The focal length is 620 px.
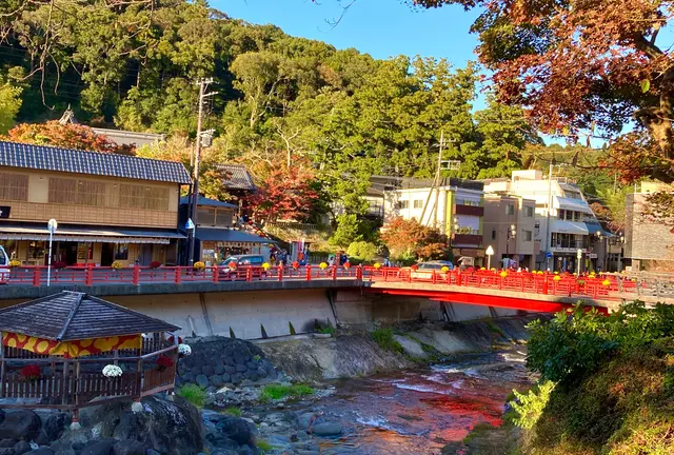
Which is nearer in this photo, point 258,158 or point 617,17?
point 617,17

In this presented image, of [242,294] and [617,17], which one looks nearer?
[617,17]

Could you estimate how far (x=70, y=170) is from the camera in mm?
29078

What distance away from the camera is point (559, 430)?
46.7ft

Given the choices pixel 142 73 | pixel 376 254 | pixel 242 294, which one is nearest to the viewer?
pixel 242 294

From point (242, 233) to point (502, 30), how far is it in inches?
1123

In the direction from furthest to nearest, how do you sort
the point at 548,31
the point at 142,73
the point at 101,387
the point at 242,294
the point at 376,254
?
the point at 142,73, the point at 376,254, the point at 242,294, the point at 101,387, the point at 548,31

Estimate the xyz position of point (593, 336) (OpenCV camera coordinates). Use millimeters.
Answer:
(5950, 2529, 14320)

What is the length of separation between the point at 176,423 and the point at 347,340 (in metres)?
17.5

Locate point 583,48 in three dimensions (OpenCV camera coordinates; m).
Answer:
(3.75, -2.71, 9.38)

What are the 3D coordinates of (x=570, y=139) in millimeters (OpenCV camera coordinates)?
(4145, -1563, 10969)

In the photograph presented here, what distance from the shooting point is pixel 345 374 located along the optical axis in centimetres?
2964

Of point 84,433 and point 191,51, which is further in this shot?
point 191,51

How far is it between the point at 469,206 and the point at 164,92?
3538cm

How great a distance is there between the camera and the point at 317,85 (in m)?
76.8

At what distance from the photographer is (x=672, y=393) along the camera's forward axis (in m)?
11.8

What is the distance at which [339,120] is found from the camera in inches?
2197

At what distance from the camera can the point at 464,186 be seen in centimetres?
5531

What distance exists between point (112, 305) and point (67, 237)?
50.9 ft

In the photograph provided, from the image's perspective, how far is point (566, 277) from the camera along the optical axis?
30.5 m

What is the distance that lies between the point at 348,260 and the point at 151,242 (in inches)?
645

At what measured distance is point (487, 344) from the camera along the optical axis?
3962 centimetres

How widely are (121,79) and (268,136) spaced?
1678 cm
